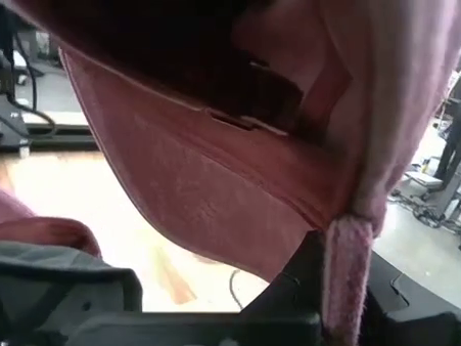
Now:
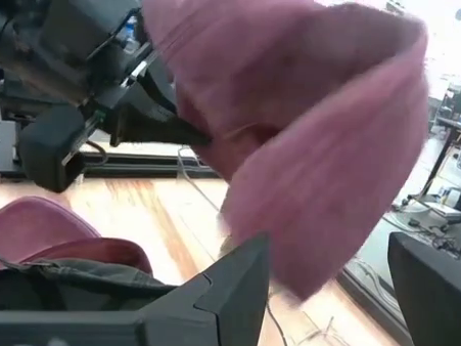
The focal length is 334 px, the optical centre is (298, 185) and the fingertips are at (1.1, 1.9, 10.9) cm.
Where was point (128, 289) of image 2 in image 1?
[64, 274]
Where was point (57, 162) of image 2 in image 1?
out of view
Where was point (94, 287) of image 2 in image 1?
[23, 273]
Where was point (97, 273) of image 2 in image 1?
[28, 258]
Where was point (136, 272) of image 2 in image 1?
[76, 255]
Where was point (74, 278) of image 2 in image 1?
out of view
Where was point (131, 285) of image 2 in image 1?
[67, 269]
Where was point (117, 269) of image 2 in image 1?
[53, 252]
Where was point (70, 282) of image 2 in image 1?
out of view
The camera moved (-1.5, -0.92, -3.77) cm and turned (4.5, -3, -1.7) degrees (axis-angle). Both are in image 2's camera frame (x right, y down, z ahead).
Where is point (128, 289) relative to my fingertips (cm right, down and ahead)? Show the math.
In image 1: (64, 274)
Lens distortion: small
Without the rotation = (64, 274) rotated by (-4.5, 3, 1.7) degrees = (81, 292)
Parallax in x = 81 - 128 = -47 px
Pixels from centre = 81 - 298 = -217 px
Depth = (focal length * move right - pixels from centre * move ahead) / parallax = (334 * (-1.5) - (-217) * (-3.77)) / (-47) = (-501 - 818.09) / (-47) = -1319.09 / (-47) = 28.1 cm
Right of the camera ≈ -14.5 cm
Down from the camera ≈ 8.8 cm
Offset = (right, down, depth) - fingertips = (-14.5, 8.8, 28.1) - (1.1, 1.9, 10.9) = (-15.6, 6.9, 17.2) cm
Between the fingers? no
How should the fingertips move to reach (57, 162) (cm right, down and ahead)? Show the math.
In image 1: out of view, so can't triangulate
Depth ≈ 21.2 cm
Right of the camera ≈ -15.5 cm
Down from the camera ≈ -1.5 cm
Offset = (right, down, depth) - fingertips = (-15.5, -1.5, 21.2) - (1.1, 1.9, 10.9) = (-16.6, -3.4, 10.3) cm
Between the fingers? no
